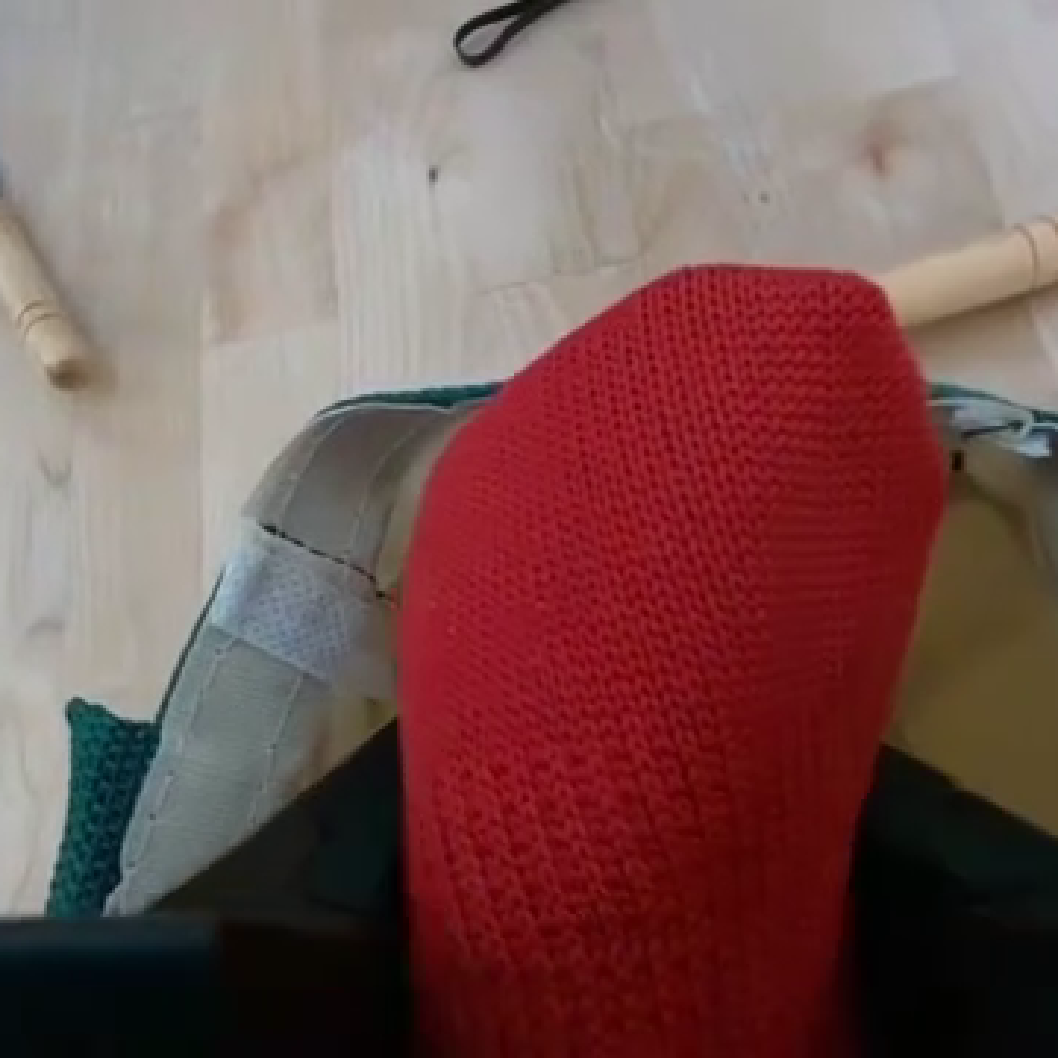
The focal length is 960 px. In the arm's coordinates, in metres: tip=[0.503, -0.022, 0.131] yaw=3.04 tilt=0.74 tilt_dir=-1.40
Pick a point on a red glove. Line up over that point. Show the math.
Red glove: pixel (653, 621)
Going straight down, the gripper lands at: (586, 704)
Gap right in the picture ~ 0.012 m
Gap up in the picture ~ -0.003 m
Picture right, in the arm's axes = (cos(yaw), sin(yaw)) = (cos(3.04), sin(3.04)) = (-0.995, 0.101)
Picture up, in the arm's axes = (-sin(yaw), cos(yaw)) = (-0.101, -0.995)
Move = gap right * picture right + gap up * picture up = 0.012 * (-0.995, 0.101) + (-0.003) * (-0.101, -0.995) = (-0.012, 0.004) m
New position = tip + move = (0.503, -0.022) + (-0.012, 0.004) = (0.491, -0.018) m
Length of the move = sqrt((-0.012)**2 + 0.004**2) = 0.013 m
Lined up to begin with (within 0.02 m)? 0.013 < 0.02, so yes
